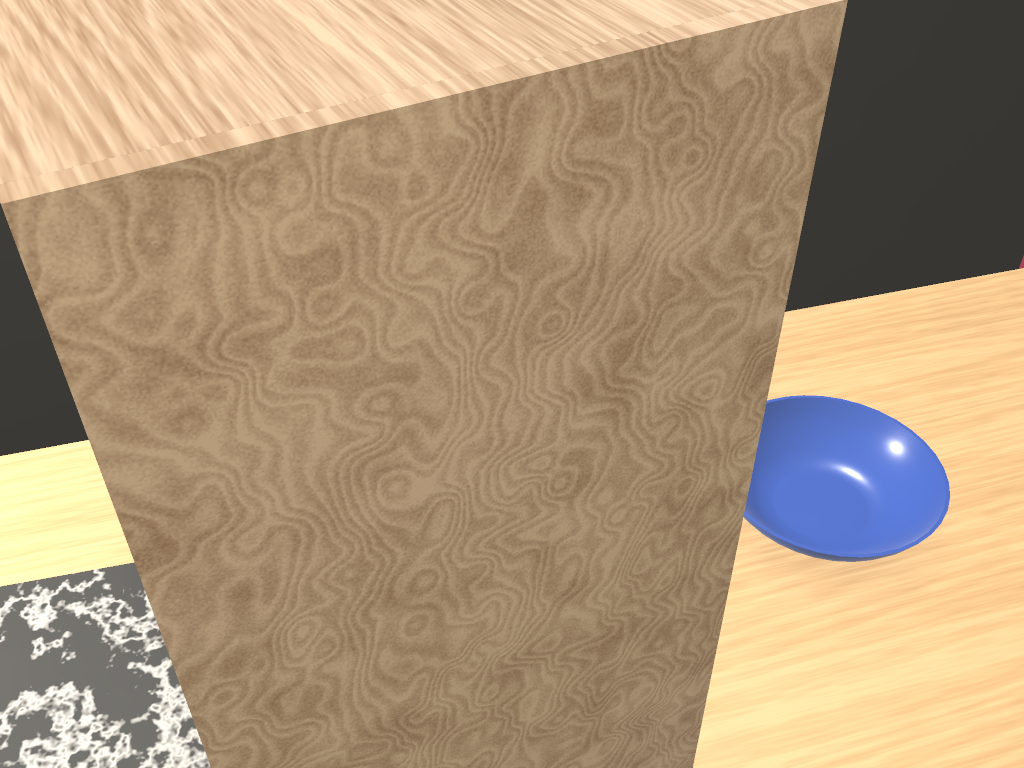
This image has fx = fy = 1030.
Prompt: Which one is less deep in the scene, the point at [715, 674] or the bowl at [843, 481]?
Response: The point at [715, 674]

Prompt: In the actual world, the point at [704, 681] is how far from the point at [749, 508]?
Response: 295 mm

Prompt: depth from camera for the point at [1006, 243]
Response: 1368 mm

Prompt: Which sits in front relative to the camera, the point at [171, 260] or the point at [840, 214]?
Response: The point at [171, 260]

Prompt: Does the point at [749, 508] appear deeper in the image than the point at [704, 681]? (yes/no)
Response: Yes

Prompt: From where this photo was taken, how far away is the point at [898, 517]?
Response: 826 mm

